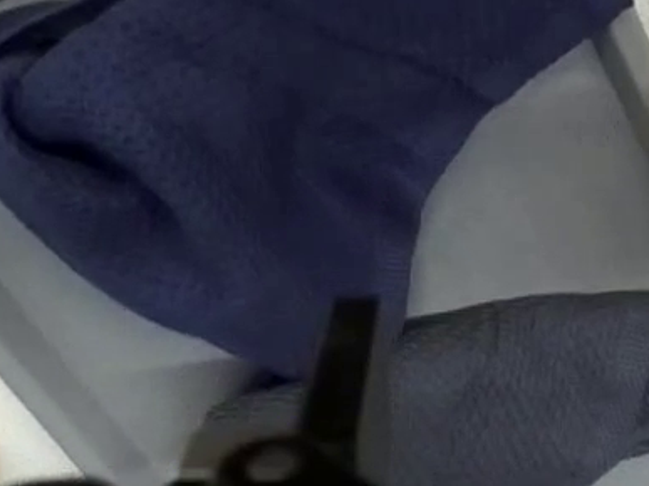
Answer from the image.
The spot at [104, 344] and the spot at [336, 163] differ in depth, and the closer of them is the spot at [336, 163].
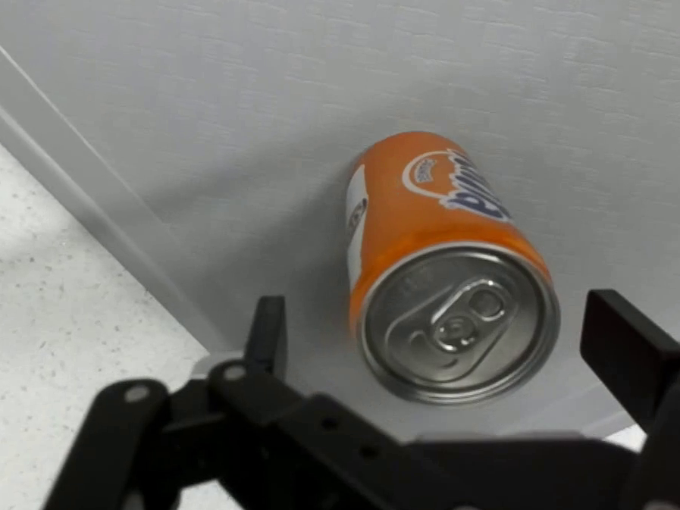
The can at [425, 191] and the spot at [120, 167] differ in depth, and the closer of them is the can at [425, 191].
